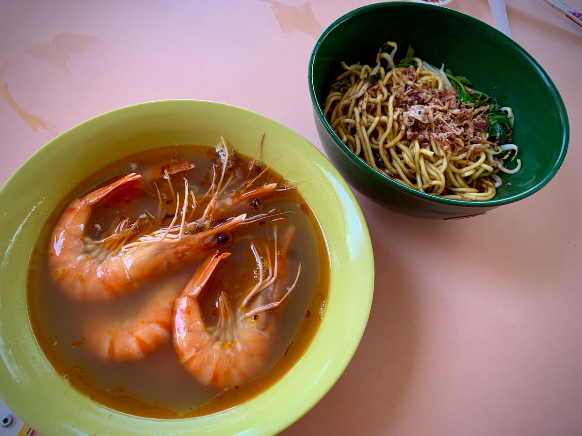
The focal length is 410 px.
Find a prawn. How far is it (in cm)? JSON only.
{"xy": [133, 255], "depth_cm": 21.4}
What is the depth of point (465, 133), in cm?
23.8
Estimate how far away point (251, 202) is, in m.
0.227
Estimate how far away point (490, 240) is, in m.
0.248
